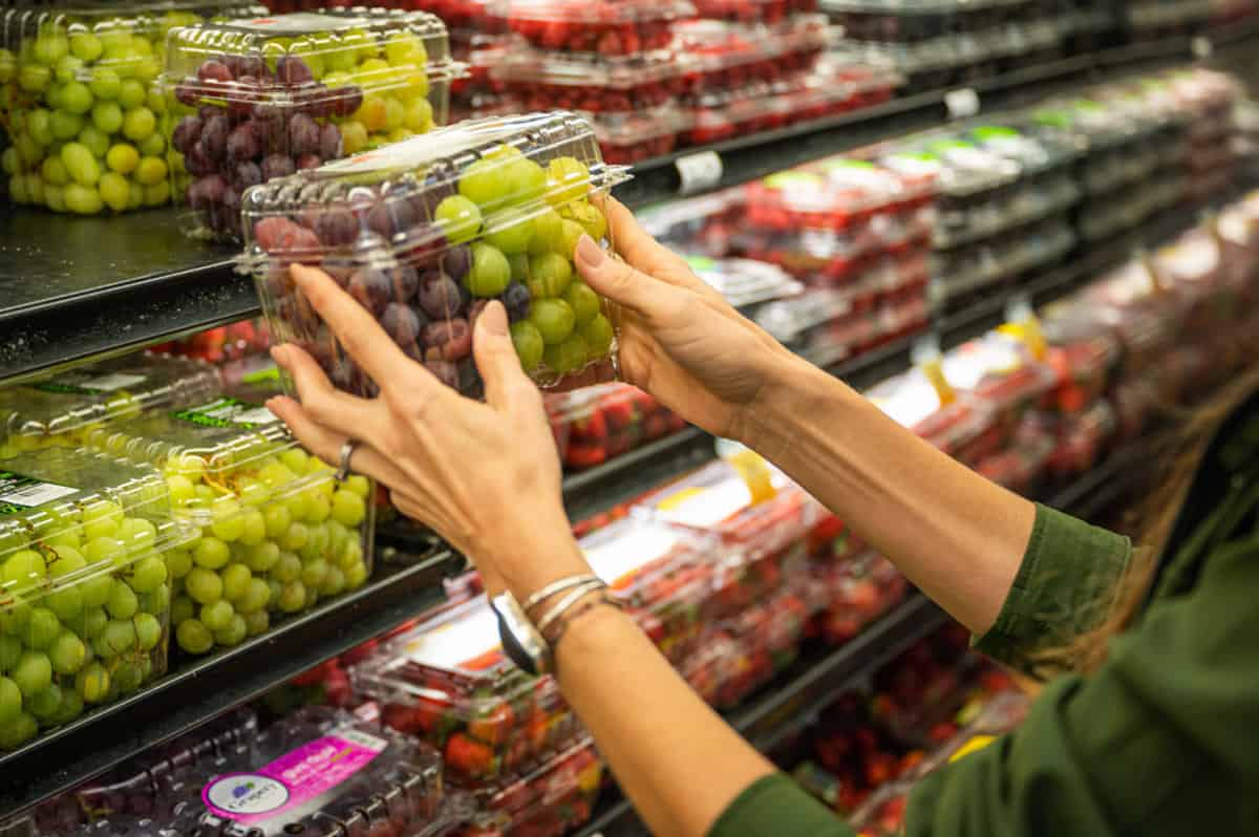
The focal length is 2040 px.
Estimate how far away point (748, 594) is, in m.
1.69
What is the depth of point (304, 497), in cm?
118.5
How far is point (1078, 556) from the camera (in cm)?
111.5
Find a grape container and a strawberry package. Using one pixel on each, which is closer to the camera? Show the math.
Grape container: pixel (445, 248), depth ≈ 96.8 cm
Strawberry package: pixel (465, 694), depth ≈ 135.2 cm
Comparison: 96.8 < 135.2
Closer: grape container
